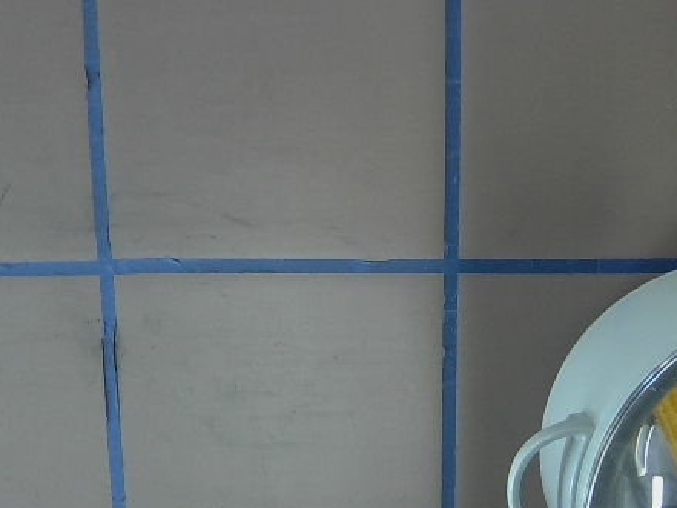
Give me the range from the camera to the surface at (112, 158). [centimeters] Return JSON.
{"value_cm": 49.2}
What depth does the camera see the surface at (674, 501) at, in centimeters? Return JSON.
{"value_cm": 41.0}
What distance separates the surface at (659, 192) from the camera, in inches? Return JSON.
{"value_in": 17.8}
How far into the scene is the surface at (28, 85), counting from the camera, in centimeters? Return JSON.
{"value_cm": 49.2}
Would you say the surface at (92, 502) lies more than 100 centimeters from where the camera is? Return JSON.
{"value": false}
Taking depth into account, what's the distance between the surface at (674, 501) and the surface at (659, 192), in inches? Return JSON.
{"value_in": 7.6}
